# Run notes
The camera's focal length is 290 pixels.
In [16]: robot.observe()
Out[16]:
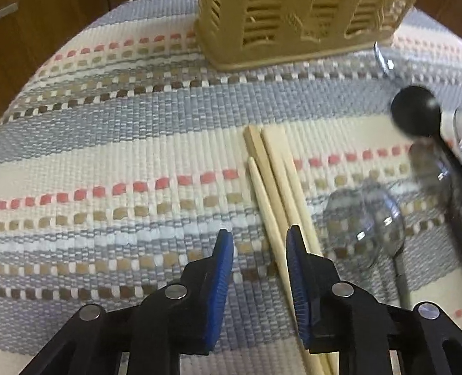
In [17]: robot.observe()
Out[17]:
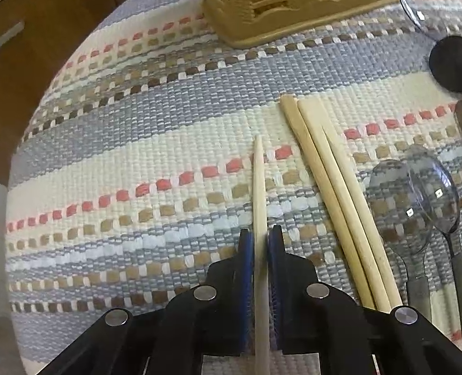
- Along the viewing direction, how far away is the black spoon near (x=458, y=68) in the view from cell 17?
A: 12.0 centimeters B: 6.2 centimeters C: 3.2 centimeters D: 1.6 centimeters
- A
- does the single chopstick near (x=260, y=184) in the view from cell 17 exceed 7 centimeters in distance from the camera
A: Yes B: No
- A
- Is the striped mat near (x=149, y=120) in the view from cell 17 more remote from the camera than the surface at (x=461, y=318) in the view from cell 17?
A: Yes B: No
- A
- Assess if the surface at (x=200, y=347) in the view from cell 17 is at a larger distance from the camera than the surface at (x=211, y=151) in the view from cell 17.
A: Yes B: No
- B
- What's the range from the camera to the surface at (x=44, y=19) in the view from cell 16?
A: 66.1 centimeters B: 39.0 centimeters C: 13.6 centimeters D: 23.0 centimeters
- D
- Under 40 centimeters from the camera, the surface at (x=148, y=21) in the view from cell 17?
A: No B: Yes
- B
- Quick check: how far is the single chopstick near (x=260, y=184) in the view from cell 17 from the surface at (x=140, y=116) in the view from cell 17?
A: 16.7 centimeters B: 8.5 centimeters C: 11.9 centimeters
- B
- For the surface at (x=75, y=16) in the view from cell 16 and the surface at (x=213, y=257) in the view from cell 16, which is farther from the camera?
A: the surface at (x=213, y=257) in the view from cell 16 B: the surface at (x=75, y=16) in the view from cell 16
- B
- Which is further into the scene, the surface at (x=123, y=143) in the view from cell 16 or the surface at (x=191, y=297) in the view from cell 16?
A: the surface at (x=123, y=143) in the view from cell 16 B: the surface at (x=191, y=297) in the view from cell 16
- A
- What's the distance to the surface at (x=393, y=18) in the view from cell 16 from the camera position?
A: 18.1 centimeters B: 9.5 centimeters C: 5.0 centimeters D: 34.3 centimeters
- A
